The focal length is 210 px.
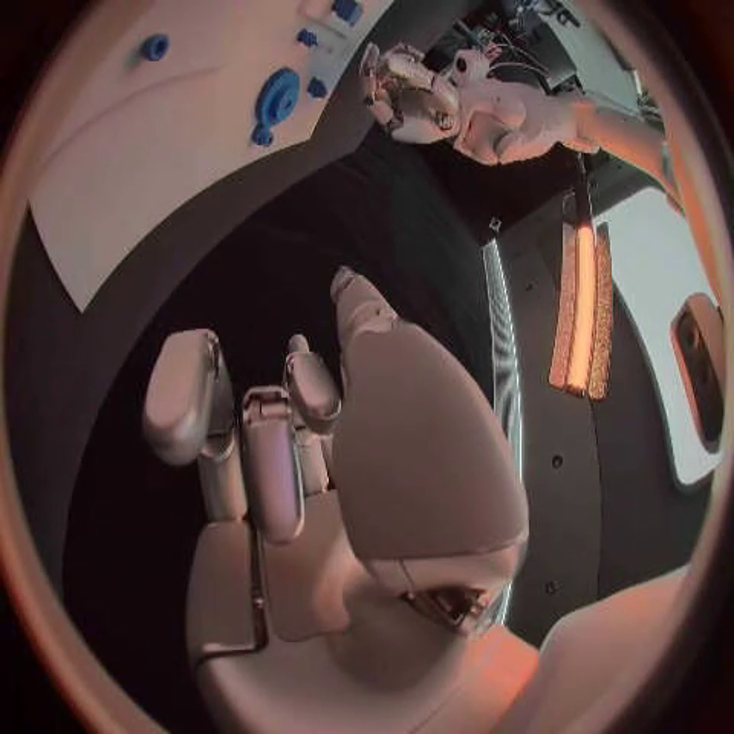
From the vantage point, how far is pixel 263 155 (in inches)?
8.54

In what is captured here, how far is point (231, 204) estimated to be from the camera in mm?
236

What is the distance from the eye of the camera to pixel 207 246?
0.247m
